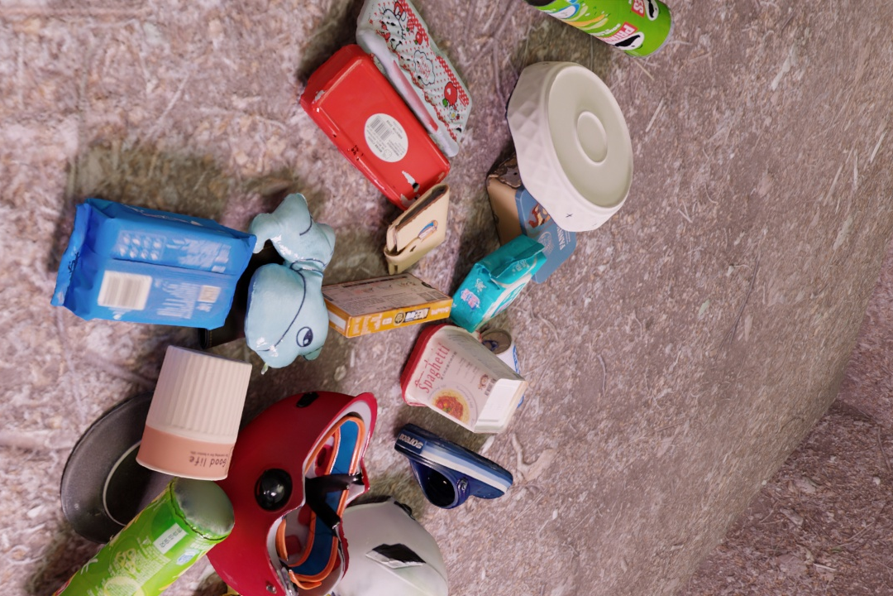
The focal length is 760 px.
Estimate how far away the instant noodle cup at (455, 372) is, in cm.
96.2
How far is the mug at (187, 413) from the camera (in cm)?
70.4
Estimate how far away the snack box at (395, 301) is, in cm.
82.2
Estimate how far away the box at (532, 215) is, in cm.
96.6
